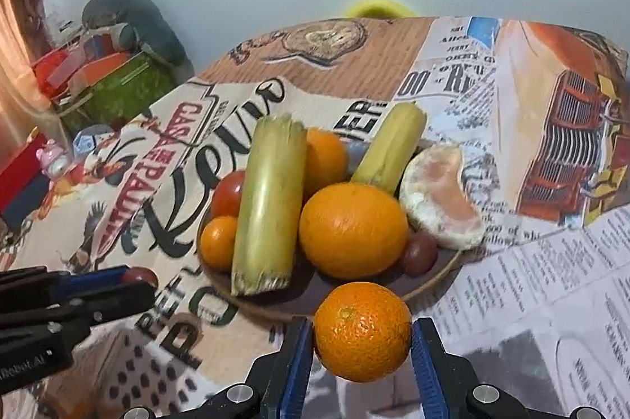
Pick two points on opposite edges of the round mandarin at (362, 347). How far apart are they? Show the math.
Real size ≈ 3.6 cm
Edges: (362, 282), (362, 383)
Size in the image = 383 - 282 = 101 px
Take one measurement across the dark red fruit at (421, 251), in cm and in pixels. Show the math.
Real size ≈ 2.6 cm
Edges: (410, 276), (429, 236)
Size in the image = sqrt((429 - 410)^2 + (276 - 236)^2) = 44 px
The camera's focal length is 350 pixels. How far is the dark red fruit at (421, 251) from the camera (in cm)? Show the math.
Distance from the camera = focal length * real size / size in the image = 350 * 2.6 / 44 = 20.7 cm
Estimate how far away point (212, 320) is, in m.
0.215
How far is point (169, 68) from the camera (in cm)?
130.3
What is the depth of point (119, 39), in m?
1.034
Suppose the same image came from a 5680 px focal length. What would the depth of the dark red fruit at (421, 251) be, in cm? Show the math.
Distance from the camera = focal length * real size / size in the image = 5680 * 2.6 / 44 = 335.6 cm
